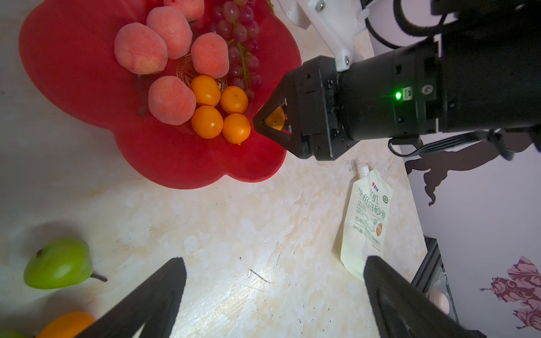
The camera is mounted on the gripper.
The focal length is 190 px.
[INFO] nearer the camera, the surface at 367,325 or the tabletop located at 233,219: the tabletop located at 233,219
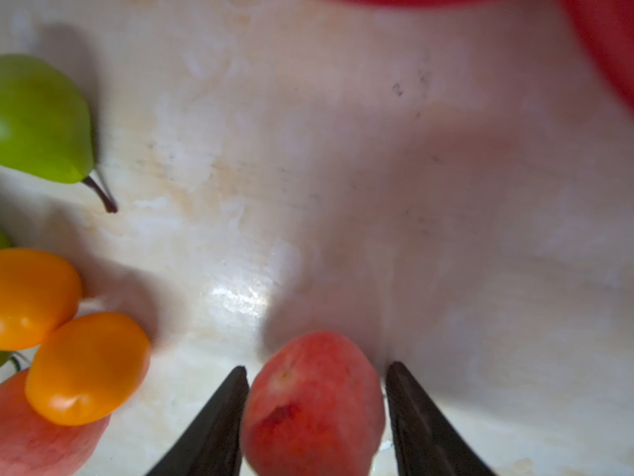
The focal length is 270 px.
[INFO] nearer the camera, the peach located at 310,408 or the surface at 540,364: the peach located at 310,408
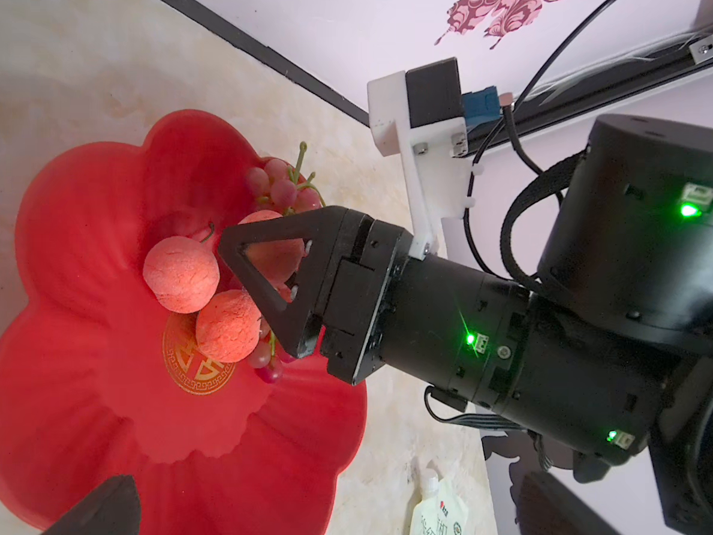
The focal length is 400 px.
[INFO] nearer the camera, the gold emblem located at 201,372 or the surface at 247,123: the gold emblem located at 201,372
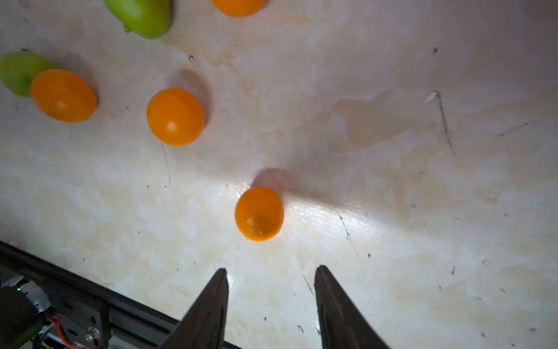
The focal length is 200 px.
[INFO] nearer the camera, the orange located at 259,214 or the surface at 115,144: the orange located at 259,214
